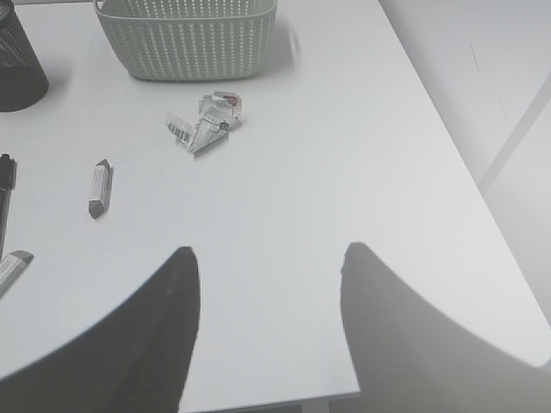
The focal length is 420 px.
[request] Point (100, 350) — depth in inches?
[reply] 2.8 inches.
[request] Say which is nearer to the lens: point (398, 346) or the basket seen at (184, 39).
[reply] Point (398, 346).
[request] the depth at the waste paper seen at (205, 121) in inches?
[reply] 17.6 inches.
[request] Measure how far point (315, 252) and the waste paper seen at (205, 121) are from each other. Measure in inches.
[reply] 7.3 inches.
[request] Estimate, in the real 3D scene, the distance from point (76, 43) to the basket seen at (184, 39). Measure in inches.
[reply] 7.5 inches.
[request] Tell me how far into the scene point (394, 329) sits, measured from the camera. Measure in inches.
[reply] 3.1 inches.
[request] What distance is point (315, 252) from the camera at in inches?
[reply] 14.5 inches.
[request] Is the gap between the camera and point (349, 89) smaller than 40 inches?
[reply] Yes.
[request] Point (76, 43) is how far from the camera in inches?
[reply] 21.8 inches.
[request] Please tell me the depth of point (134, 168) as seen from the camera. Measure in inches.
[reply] 16.7 inches.
